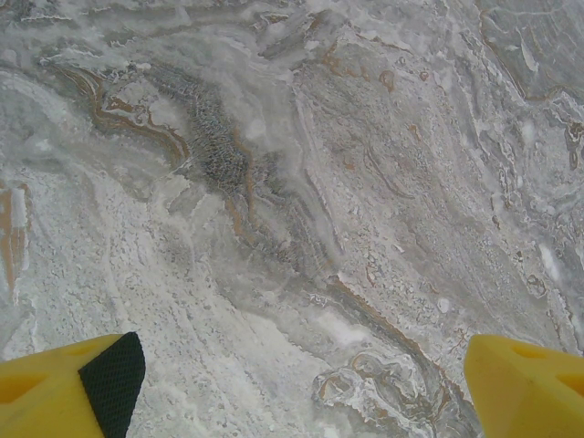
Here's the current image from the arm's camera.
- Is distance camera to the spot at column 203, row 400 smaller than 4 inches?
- no
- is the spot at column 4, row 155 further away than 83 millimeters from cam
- yes
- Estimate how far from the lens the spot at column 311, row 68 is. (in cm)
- ~24.2 centimeters
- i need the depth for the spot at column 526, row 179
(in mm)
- ~296 millimeters
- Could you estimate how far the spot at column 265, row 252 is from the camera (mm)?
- ~216 millimeters
